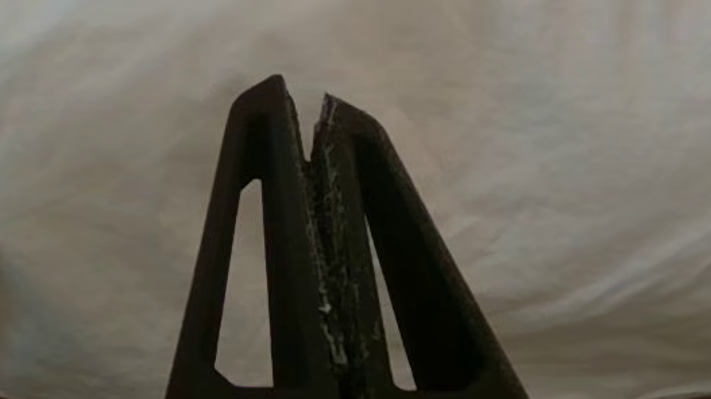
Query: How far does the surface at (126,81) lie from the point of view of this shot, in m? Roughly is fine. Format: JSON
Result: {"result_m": 0.35}
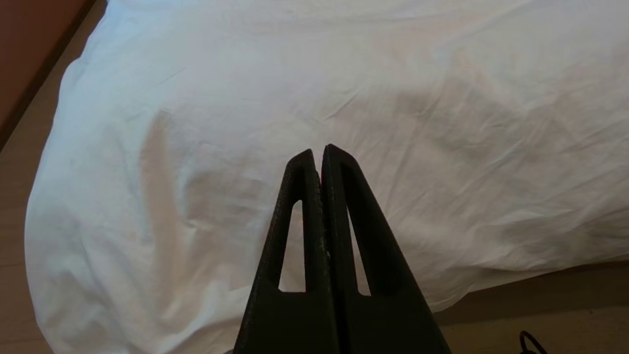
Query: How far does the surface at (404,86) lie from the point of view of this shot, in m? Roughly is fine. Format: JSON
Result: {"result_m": 0.36}
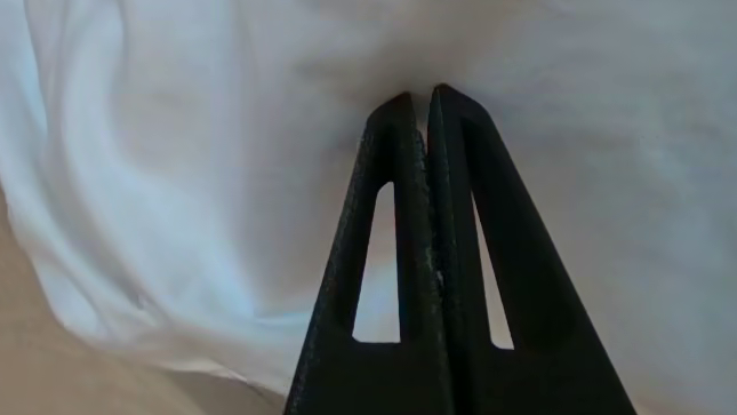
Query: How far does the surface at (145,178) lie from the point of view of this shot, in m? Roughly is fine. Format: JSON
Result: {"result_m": 0.15}
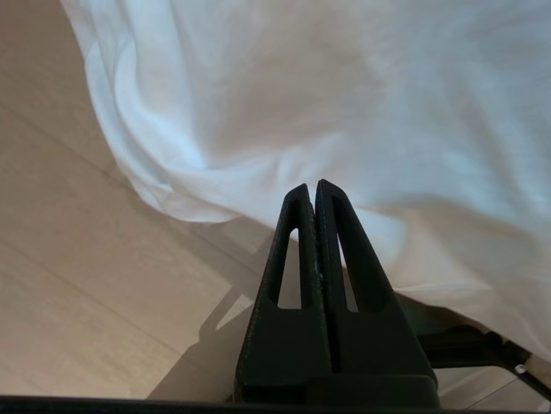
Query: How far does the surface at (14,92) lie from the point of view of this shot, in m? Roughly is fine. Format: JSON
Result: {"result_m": 0.67}
